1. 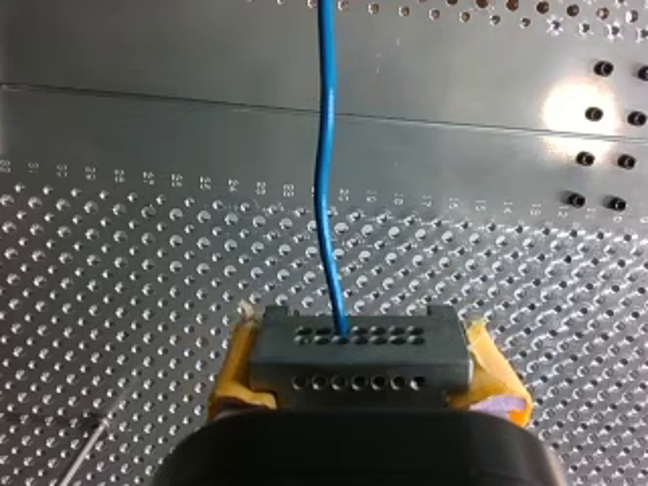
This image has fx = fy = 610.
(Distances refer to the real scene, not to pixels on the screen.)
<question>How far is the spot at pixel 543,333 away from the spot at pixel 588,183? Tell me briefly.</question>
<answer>approx 11.9 cm</answer>
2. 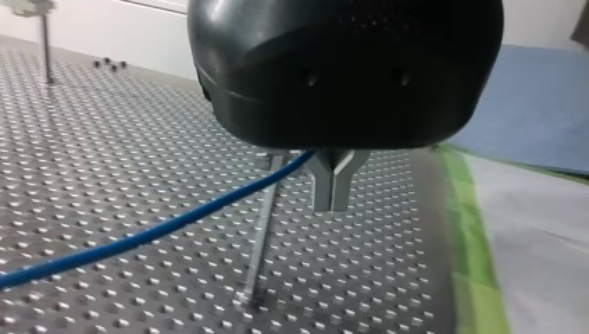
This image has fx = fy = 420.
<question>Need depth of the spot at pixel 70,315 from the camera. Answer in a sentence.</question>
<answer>I'd estimate 25.8 cm.</answer>
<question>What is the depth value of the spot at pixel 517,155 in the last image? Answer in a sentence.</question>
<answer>That's 70.7 cm.</answer>
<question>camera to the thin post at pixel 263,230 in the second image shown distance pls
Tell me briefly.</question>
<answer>Close to 26.8 cm.</answer>
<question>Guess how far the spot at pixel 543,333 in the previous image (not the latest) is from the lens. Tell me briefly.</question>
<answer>46.5 cm from the camera.</answer>
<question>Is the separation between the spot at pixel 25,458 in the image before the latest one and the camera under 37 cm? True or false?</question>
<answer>false</answer>
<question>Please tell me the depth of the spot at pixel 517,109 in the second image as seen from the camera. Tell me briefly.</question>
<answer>82.0 cm or so.</answer>
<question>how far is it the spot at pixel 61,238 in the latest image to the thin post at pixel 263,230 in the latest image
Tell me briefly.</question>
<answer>Just about 16.5 cm.</answer>
